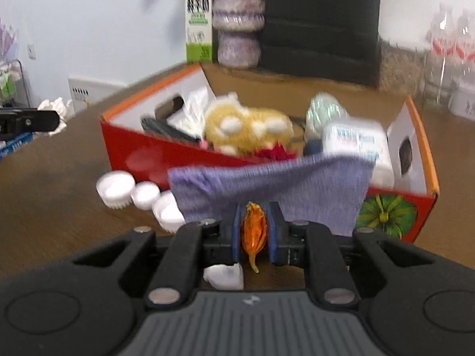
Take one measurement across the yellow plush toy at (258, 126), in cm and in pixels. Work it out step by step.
Real size ≈ 10.1 cm
Edges: (205, 126), (291, 126)
Size in pixels = 291 − 205 = 86 px
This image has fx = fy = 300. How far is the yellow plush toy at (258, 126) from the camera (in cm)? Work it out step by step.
Distance from the camera = focal length × real size / size in pixels = 300 × 10.1 / 86 = 35.2 cm
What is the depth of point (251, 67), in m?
0.72
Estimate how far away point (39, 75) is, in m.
1.31
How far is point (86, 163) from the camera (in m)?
0.35
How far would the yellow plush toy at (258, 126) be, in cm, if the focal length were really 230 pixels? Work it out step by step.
Distance from the camera = focal length × real size / size in pixels = 230 × 10.1 / 86 = 27.0 cm
